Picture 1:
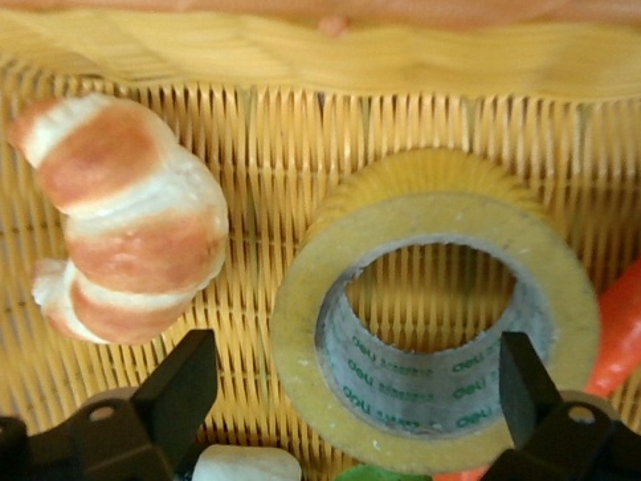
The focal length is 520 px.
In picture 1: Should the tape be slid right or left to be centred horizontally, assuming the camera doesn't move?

left

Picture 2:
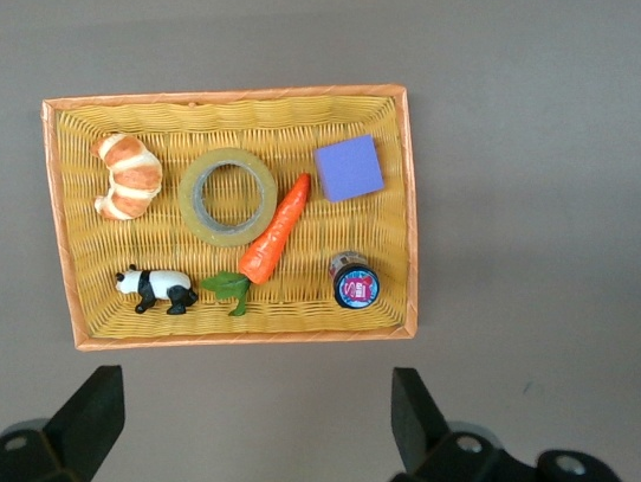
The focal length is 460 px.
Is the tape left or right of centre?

left

